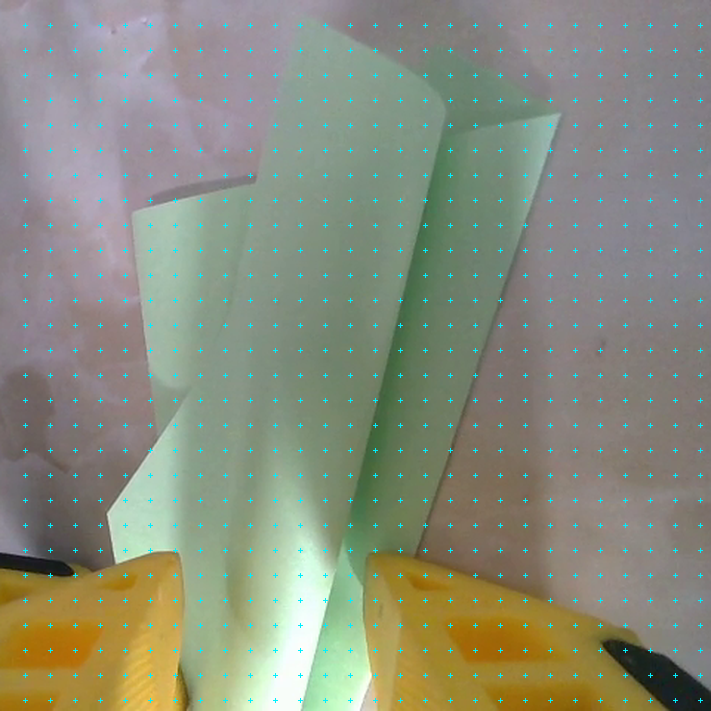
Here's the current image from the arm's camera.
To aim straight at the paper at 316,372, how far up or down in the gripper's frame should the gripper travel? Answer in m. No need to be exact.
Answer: up 0.03 metres
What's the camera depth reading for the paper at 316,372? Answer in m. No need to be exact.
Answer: 0.09 metres
